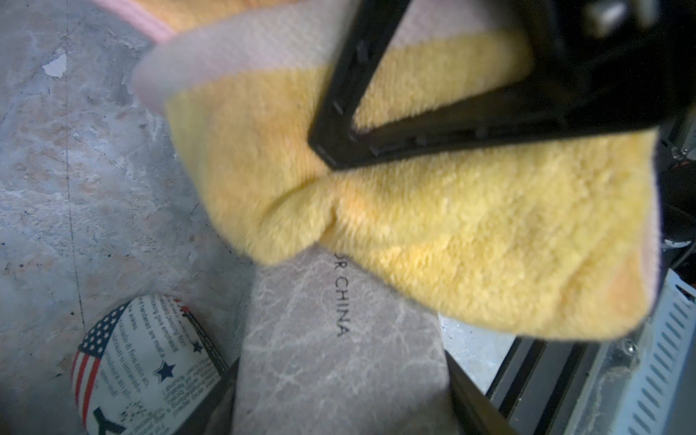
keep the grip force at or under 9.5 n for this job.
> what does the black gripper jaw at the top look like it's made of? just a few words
hard black plastic, by the look
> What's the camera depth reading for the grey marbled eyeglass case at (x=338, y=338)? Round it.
8 cm
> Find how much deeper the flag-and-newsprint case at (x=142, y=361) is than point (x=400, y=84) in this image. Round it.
6 cm
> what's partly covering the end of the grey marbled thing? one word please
cloth
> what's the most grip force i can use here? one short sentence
you can use up to 9.5 n.
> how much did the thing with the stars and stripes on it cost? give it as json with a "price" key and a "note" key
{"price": null, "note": "can't tell the price from a photo"}
